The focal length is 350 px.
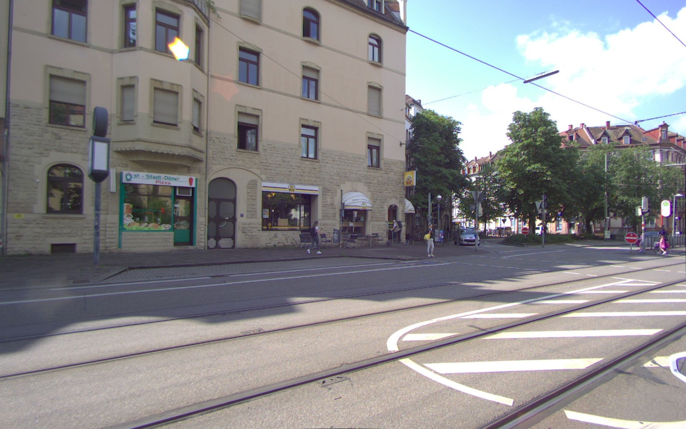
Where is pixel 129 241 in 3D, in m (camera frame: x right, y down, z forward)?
(-9.64, 1.05, 15.69)

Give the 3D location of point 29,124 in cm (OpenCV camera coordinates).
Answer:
(-1249, -350, 1391)

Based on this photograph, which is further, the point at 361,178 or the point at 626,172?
the point at 626,172

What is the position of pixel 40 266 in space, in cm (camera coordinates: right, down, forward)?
(-963, 150, 1112)

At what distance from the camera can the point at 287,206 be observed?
86.1ft

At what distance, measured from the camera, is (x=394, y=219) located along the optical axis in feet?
80.4

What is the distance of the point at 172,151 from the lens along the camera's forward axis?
52.1 ft

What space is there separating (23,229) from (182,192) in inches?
233

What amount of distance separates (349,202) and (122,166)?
471 inches

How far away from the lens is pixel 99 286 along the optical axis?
907 cm

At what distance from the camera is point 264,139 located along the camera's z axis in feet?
64.1

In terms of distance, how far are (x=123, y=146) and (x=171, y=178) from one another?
231cm

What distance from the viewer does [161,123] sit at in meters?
15.6

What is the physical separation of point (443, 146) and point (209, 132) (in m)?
28.6

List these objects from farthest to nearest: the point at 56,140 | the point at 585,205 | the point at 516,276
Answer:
the point at 585,205 > the point at 56,140 > the point at 516,276

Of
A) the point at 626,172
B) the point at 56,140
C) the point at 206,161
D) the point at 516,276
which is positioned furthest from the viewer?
the point at 626,172

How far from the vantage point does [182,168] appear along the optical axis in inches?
669

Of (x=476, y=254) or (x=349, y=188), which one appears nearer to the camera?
(x=476, y=254)

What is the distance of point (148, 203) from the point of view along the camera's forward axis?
19.5 meters

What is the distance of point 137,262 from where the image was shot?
12557mm

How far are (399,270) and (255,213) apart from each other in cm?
1018

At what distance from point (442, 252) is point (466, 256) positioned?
2.62 metres

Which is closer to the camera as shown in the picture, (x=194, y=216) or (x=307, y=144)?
(x=194, y=216)
